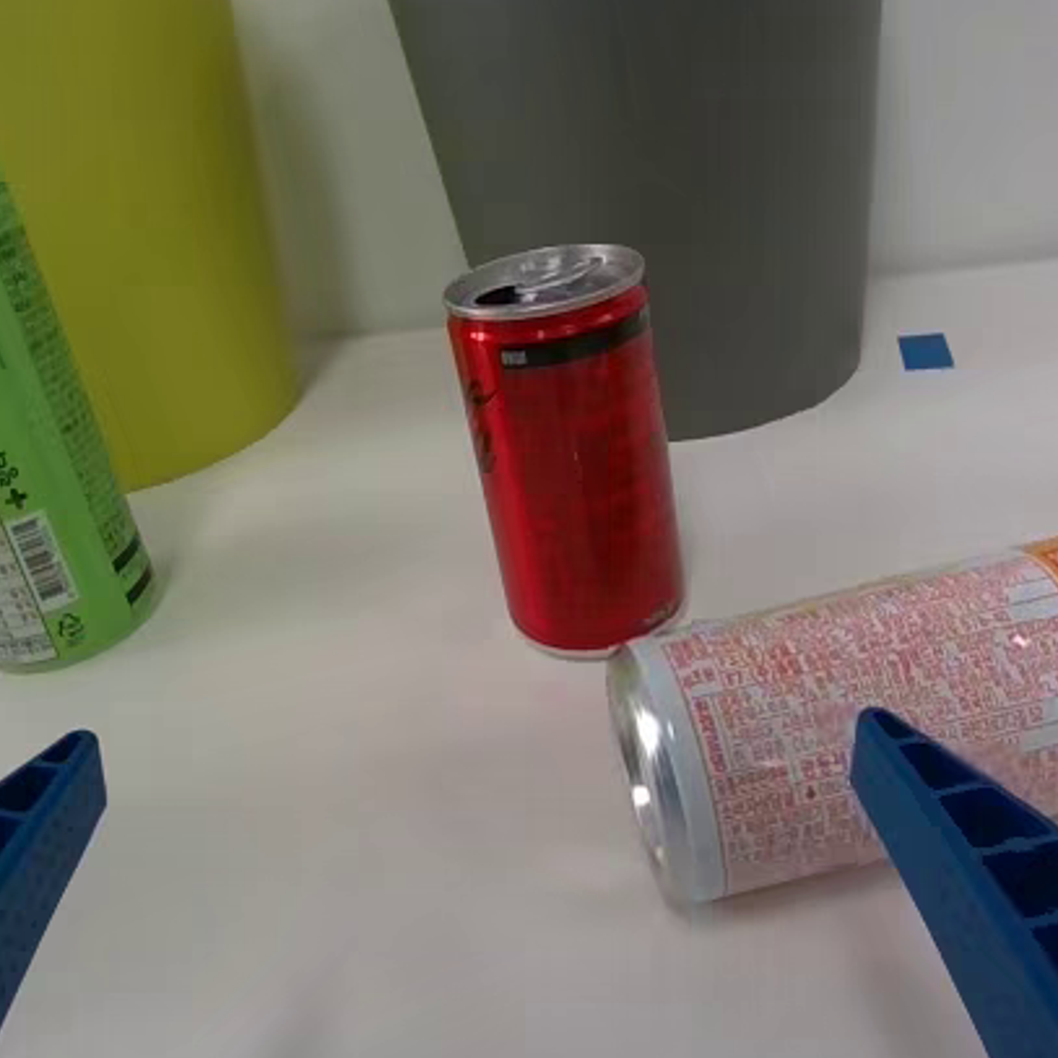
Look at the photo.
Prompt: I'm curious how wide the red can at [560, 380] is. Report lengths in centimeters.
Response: ~5.0 centimeters.

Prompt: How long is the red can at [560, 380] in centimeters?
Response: ~11.2 centimeters.

